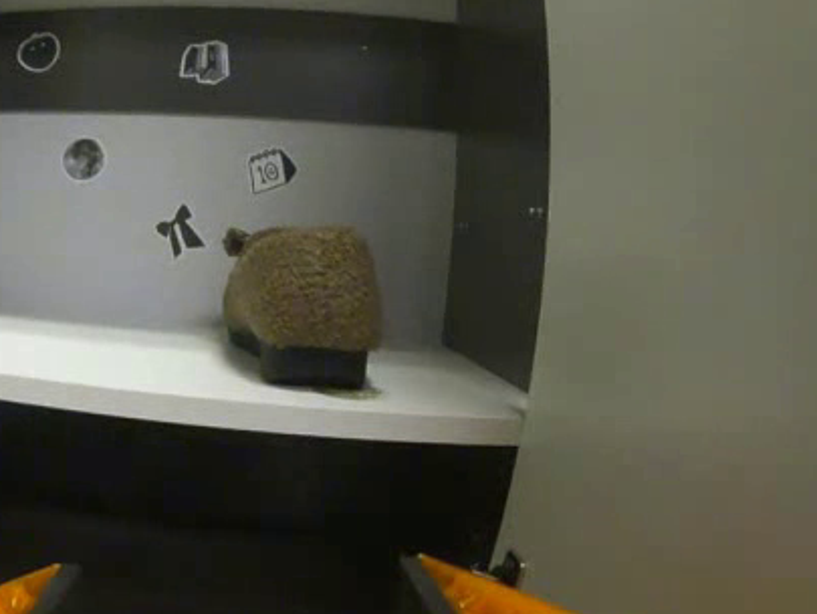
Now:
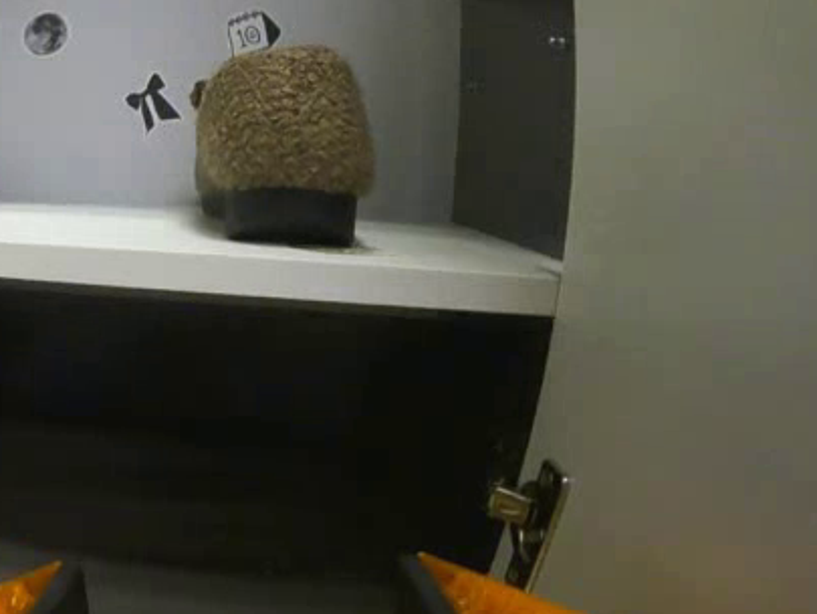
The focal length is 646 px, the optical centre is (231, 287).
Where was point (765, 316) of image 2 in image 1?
[651, 470]
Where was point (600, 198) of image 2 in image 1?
[553, 364]
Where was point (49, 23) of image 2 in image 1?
[86, 148]
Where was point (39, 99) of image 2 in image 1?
[76, 222]
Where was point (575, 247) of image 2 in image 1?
[538, 380]
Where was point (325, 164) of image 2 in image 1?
[347, 330]
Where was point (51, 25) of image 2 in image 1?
[88, 150]
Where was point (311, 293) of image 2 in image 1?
[323, 431]
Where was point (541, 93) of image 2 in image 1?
[520, 250]
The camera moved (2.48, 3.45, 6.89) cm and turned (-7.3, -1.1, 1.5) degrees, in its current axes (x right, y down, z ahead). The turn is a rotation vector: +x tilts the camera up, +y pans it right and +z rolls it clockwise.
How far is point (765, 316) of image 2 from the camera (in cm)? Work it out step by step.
Same point in image 1: (651, 470)
Lens distortion: too large to triangulate
Depth by eye ≈ 10.3 cm
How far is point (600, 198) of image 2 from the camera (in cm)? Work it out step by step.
Same point in image 1: (553, 364)
Lens distortion: too large to triangulate
Depth by eye ≈ 18.5 cm
